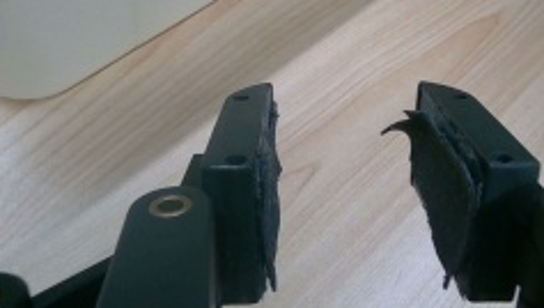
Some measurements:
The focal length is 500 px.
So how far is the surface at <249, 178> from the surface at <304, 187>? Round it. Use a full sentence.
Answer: In the real scene, the surface at <249, 178> and the surface at <304, 187> are separated by 13 centimetres, point to point.
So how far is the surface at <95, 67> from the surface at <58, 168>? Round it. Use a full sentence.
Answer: In the real scene, the surface at <95, 67> and the surface at <58, 168> are separated by 4 centimetres, point to point.
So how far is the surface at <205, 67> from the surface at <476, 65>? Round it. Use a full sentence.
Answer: In the real scene, the surface at <205, 67> and the surface at <476, 65> are separated by 14 centimetres, point to point.
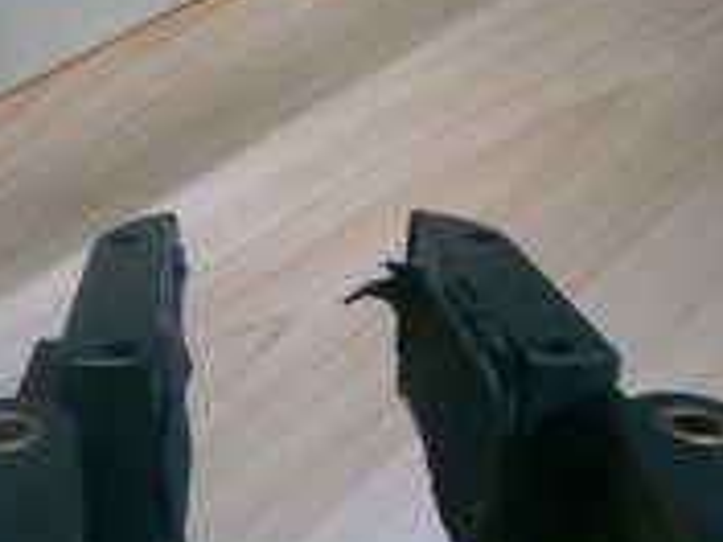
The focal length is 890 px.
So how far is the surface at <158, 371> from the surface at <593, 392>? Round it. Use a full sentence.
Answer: In the real scene, the surface at <158, 371> and the surface at <593, 392> are separated by 4 centimetres, point to point.
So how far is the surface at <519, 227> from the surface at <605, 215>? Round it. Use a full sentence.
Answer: In the real scene, the surface at <519, 227> and the surface at <605, 215> are separated by 3 centimetres, point to point.
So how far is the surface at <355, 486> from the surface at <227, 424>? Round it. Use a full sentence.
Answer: In the real scene, the surface at <355, 486> and the surface at <227, 424> are separated by 3 centimetres, point to point.
